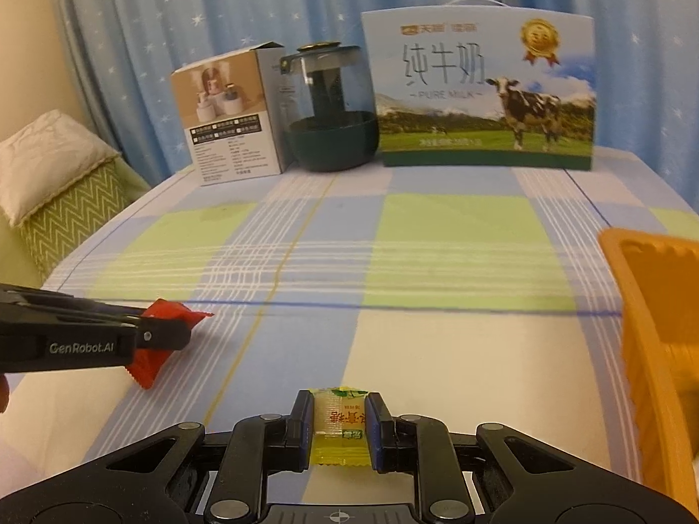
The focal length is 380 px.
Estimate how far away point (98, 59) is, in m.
0.914
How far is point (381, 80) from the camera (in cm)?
37.4
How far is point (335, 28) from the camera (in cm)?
59.1
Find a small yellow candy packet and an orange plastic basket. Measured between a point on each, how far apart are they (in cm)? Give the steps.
Small yellow candy packet: pixel (340, 430), depth ≈ 12.4 cm
Orange plastic basket: pixel (649, 324), depth ≈ 11.5 cm
Gap in the image plane ≈ 13.1 cm
Depth gap = 12.4 - 11.5 = 0.9 cm
Total distance = √(gap in the image plane² + depth gap²) = √(13.1² + 0.9²) = 13.1 cm
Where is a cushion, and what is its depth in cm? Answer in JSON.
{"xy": [42, 166], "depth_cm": 80.9}
